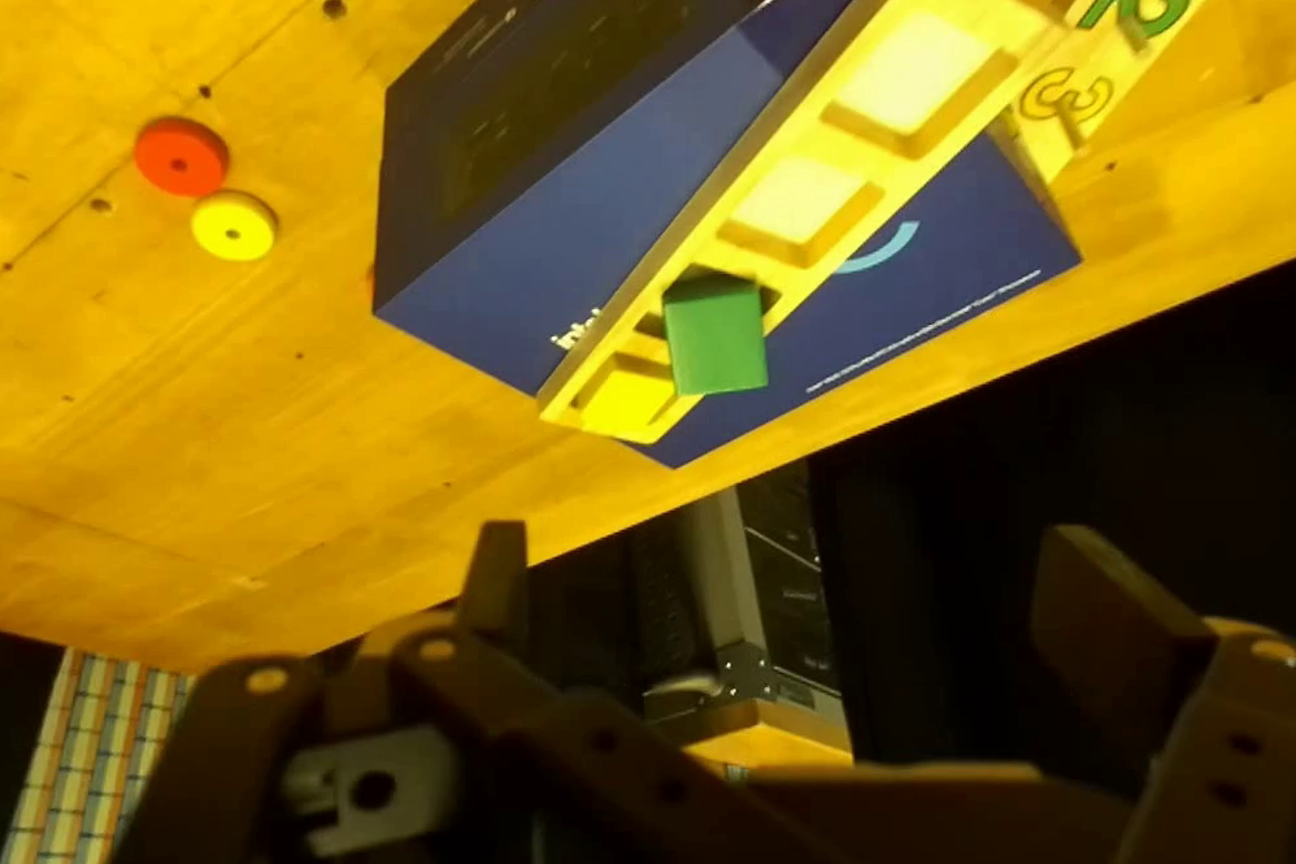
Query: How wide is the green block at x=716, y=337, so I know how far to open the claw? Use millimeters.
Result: 32 millimeters, roughly.
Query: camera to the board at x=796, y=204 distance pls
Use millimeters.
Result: I'd estimate 296 millimeters.
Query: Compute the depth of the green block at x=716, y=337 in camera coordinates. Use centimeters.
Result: Somewhere near 31.6 centimeters.
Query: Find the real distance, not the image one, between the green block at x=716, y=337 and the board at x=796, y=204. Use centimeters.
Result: ~4.9 centimeters
